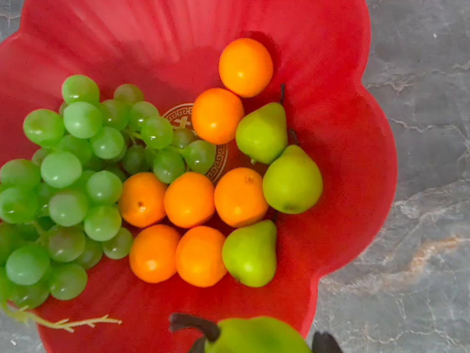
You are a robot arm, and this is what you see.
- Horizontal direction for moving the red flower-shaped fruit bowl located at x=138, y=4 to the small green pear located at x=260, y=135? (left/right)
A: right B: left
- A
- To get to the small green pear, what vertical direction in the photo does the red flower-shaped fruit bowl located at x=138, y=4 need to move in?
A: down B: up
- A
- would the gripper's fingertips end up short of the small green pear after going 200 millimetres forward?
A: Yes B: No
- B
